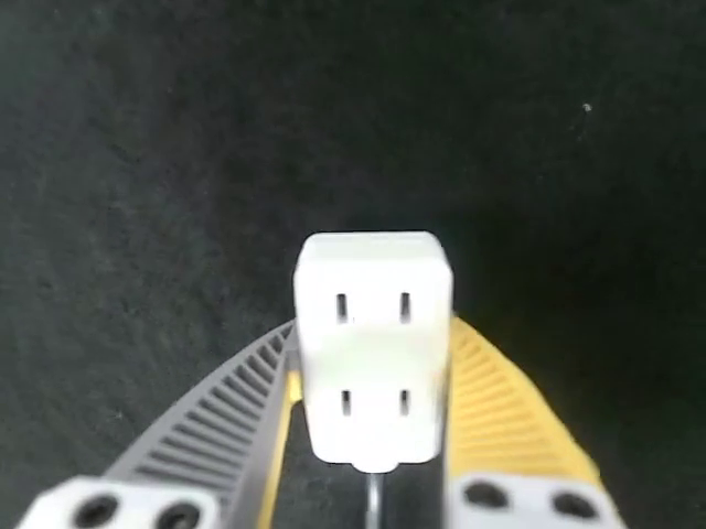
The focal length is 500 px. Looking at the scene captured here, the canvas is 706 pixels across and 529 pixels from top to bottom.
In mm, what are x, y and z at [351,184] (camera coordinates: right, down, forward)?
(2, -17, 116)

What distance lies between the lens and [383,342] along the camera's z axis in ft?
0.326

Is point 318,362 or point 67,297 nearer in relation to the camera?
point 318,362

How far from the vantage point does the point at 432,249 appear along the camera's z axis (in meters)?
0.098

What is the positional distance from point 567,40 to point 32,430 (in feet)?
0.553

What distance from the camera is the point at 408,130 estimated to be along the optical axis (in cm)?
11.2

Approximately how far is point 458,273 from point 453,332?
0.055 ft

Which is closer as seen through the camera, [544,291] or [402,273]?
[402,273]

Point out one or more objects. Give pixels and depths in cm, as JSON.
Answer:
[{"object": "white socket block", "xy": [373, 276], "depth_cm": 9.4}]

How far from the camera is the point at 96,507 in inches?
2.81

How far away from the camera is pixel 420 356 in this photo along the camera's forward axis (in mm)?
101

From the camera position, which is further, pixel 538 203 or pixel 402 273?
pixel 538 203

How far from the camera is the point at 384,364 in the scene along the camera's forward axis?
0.101m

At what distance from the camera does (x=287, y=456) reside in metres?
0.140

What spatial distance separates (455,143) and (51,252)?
0.102 m

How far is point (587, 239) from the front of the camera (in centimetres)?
11.6

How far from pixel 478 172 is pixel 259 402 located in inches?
2.69

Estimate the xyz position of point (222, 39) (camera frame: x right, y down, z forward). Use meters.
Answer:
(-0.026, -0.047, 0.109)
